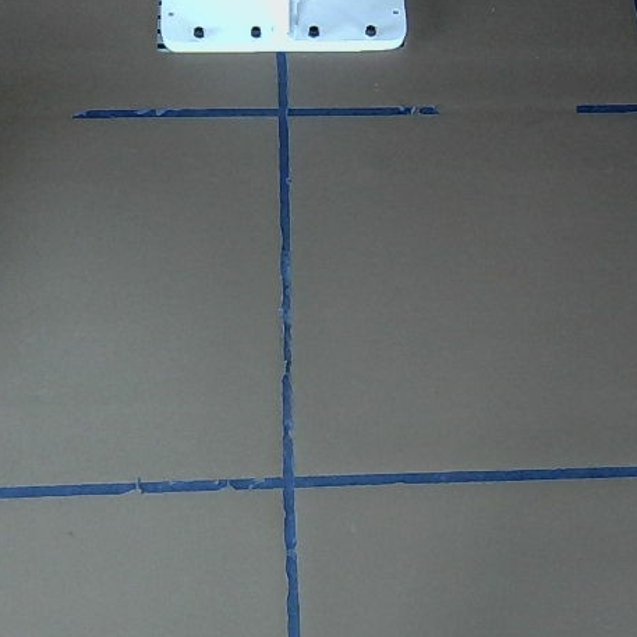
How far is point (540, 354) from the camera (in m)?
0.893
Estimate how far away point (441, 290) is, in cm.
91.9
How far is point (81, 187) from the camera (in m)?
0.950
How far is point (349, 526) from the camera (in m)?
0.818
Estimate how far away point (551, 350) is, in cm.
89.9
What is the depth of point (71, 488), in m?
0.823
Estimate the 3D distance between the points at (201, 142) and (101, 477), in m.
0.359
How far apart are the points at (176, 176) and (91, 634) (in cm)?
44.7
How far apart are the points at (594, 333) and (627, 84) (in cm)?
30.2
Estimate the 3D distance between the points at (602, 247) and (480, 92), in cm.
21.8
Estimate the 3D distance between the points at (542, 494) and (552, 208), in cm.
29.9
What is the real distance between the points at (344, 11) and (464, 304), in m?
0.359
